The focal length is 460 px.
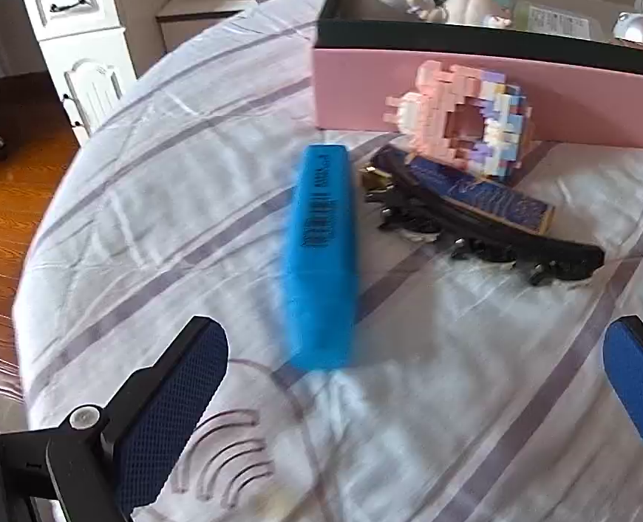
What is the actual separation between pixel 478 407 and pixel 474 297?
4.2cm

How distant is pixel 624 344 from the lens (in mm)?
88

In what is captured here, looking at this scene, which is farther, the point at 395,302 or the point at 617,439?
the point at 395,302

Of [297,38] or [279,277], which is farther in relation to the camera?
[297,38]

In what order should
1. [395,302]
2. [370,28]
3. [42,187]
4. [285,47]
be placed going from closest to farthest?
[395,302] < [370,28] < [285,47] < [42,187]

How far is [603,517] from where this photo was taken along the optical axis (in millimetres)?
101

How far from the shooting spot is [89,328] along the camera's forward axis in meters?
0.158

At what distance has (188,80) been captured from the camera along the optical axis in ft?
0.828

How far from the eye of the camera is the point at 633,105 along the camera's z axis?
0.178 meters

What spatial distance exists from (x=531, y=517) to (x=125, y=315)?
151 millimetres

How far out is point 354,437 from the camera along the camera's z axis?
130 mm

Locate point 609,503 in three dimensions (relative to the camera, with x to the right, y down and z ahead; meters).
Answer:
(0.080, 0.078, 0.104)

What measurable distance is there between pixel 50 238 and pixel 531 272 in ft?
0.685

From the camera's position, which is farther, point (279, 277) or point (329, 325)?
point (279, 277)

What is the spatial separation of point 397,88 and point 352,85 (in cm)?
2.1

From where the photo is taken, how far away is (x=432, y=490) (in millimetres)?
117

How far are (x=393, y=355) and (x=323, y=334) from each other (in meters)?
0.025

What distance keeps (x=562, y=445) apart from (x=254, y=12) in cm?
33.9

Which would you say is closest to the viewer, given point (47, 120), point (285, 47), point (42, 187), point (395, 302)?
point (395, 302)

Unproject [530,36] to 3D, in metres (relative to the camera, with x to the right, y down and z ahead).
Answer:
(0.089, -0.097, 0.166)

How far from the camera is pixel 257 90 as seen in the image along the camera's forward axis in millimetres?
241

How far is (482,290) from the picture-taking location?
157 mm

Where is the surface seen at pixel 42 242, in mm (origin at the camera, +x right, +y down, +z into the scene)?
(-134, -3, 187)
